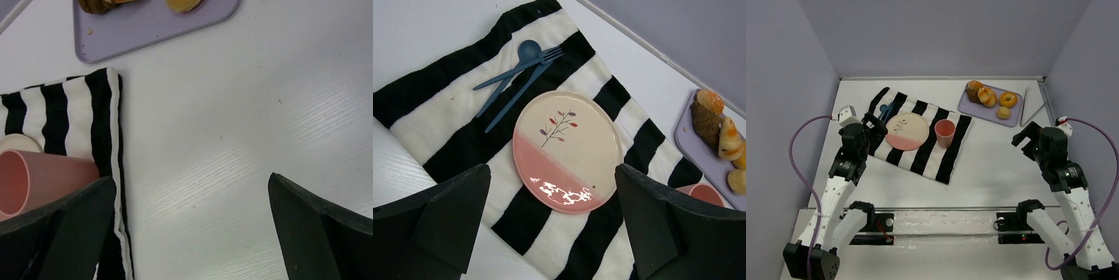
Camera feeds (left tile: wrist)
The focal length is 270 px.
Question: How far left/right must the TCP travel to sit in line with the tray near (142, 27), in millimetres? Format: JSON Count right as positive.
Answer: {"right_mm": -87}

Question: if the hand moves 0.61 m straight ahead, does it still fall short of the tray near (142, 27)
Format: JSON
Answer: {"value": false}

